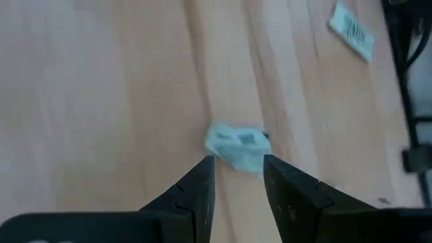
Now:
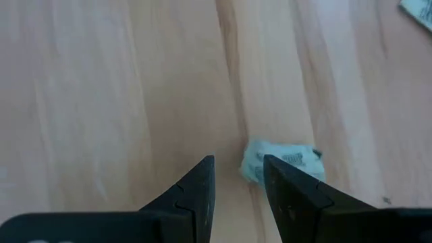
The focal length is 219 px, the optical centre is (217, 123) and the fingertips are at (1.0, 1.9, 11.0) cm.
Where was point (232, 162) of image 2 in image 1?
[198, 139]
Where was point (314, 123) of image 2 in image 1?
[264, 111]
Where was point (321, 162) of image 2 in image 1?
[268, 141]
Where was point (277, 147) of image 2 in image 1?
[234, 129]
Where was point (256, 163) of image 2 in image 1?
[218, 140]
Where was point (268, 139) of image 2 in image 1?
[226, 122]
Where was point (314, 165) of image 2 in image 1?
[263, 143]
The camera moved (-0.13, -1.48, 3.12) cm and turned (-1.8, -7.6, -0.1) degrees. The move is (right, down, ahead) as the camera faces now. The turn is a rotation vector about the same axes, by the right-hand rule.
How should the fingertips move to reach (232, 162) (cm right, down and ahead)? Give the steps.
In image 1: (198, 139)
Lens distortion: small
Corrected for the turn = (198, 139) rotated by (1.8, 7.6, 0.1) degrees = (227, 132)
Shift in y = 132 - 162 = -30 px
Pixels from centre = 132 - 123 = 9 px
Depth = (focal length * move down - pixels from centre * move ahead) / shift = (219 * (-1.48) - 9 * 3.12) / (-30) = (-324.12 - 28.08) / (-30) = -352.2 / (-30) = 11.7 cm
Right of the camera = (x - centre x) * depth / focal length = (232 - 217) * 11.7 / 219 = 0.8 cm
Down from the camera = (y - centre y) * depth / focal length = (162 - 123) * 11.7 / 219 = 2.1 cm
Offset = (right, down, depth) - fingertips = (0.8, 2.1, 11.7) - (1.0, 1.9, 11.0) = (-0.2, 0.2, 0.7) cm
Is that point where the fingertips would close? maybe
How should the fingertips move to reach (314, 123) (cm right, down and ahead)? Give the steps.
In image 1: (264, 111)
Lens distortion: small
Corrected for the turn = (264, 111) rotated by (1.8, 7.6, 0.1) degrees = (296, 104)
Shift in y = 104 - 123 = -19 px
Pixels from centre = 104 - 123 = -19 px
Depth = (focal length * move down - pixels from centre * move ahead) / shift = (219 * (-1.48) - (-19) * 3.12) / (-19) = (-324.12 - (-59.28)) / (-19) = -264.84 / (-19) = 13.9 cm
Right of the camera = (x - centre x) * depth / focal length = (314 - 217) * 13.9 / 219 = 6.2 cm
Down from the camera = (y - centre y) * depth / focal length = (123 - 123) * 13.9 / 219 = 0.0 cm
Offset = (right, down, depth) - fingertips = (6.2, 0.0, 13.9) - (1.0, 1.9, 11.0) = (5.2, -1.9, 2.9) cm
Is that point where the fingertips would close? no
